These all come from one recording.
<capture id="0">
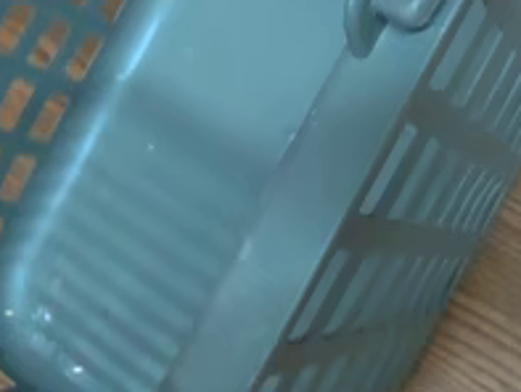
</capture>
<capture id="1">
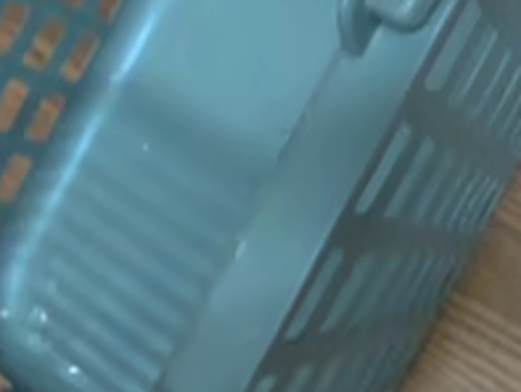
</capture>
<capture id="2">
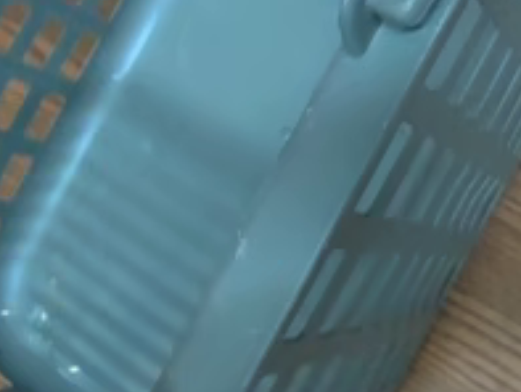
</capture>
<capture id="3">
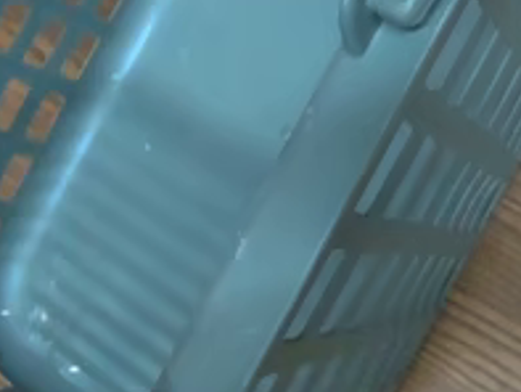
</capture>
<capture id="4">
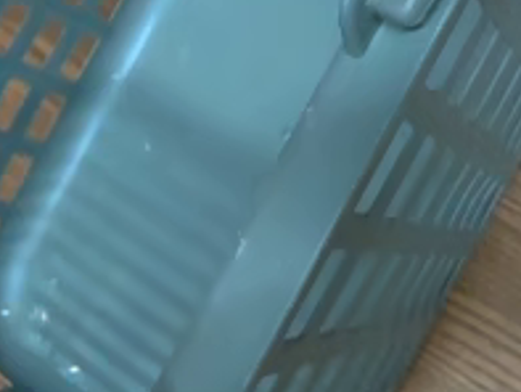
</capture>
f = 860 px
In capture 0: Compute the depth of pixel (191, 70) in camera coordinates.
It's roughly 478 millimeters from the lens.
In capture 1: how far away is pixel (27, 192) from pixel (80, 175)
About 28 millimeters, straight-line.
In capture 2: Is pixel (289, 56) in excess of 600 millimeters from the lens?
no
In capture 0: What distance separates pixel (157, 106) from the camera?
485 millimeters, roughly.
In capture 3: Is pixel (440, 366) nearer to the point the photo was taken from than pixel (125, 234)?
yes
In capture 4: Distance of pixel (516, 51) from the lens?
Close to 264 millimeters.
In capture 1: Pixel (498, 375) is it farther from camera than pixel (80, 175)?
no
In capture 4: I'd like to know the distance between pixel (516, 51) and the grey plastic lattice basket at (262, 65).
The distance is about 212 millimeters.
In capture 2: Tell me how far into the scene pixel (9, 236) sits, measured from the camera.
The depth is 502 millimeters.
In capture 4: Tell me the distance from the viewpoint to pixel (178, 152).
Close to 478 millimeters.
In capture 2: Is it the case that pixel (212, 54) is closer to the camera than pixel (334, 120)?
no
